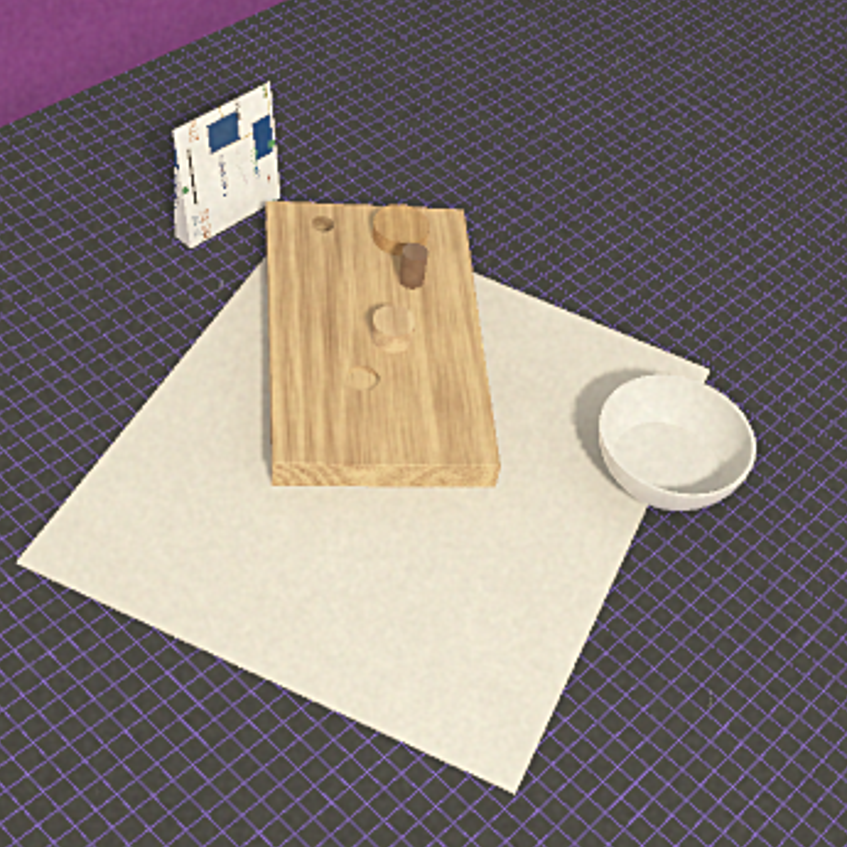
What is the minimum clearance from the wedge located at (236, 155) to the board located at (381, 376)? 1.2 cm
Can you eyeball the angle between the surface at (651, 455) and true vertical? 90°
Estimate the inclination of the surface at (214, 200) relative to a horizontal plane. 80°
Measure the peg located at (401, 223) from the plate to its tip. 1.0 cm
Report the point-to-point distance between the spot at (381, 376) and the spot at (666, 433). 15.3 cm
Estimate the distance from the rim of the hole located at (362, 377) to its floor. 0.4 cm
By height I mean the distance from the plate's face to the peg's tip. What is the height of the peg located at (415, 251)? 2.1 cm
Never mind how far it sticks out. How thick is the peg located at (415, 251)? 1.4 cm
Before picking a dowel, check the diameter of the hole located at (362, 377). 1.7 cm
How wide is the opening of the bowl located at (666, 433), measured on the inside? 7.7 cm
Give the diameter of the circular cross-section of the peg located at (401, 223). 3.1 cm
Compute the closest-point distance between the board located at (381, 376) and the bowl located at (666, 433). 5.1 cm
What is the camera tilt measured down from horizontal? 49°
